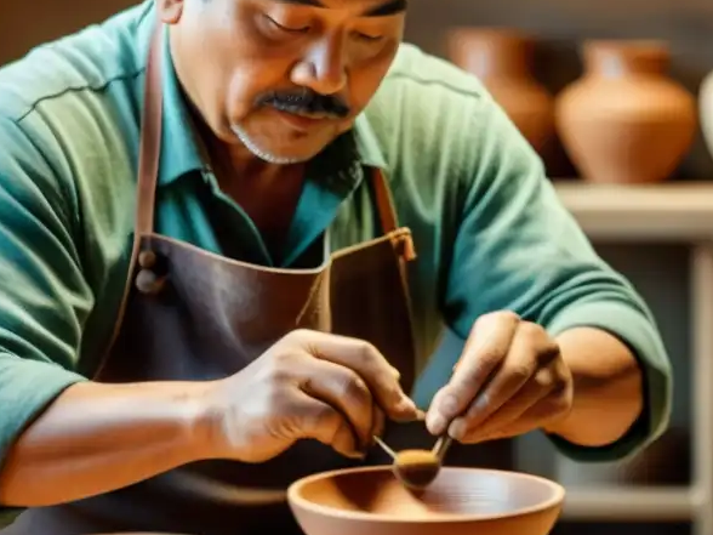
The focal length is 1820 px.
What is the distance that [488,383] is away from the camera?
1978 millimetres

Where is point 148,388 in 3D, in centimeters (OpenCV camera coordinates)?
(-23, 14, 205)

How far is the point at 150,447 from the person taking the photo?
6.63 feet

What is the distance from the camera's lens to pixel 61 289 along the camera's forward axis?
2214 millimetres

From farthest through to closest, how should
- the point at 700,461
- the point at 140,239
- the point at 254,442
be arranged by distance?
the point at 700,461 → the point at 140,239 → the point at 254,442

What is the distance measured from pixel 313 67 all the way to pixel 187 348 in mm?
470

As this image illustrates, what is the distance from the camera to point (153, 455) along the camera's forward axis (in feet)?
6.65

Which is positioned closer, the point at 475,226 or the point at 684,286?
the point at 475,226

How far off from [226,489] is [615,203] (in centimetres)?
183

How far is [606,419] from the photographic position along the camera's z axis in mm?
2309

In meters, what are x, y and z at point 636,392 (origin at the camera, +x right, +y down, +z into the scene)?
(0.36, 0.16, 2.34)

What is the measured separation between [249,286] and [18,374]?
0.45m

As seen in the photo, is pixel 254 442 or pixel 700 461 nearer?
pixel 254 442

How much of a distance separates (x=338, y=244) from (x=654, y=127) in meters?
1.88

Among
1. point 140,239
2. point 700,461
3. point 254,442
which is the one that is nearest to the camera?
point 254,442

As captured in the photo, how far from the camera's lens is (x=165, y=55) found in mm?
2442

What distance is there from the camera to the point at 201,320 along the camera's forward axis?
2435 millimetres

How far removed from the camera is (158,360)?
2.44m

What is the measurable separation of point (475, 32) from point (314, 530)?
2.62 metres

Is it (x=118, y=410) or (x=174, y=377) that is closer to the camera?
(x=118, y=410)

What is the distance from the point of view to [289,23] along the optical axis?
217 cm

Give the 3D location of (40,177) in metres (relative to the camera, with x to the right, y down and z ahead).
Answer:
(-0.39, -0.11, 2.26)

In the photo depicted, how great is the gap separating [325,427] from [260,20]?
570mm
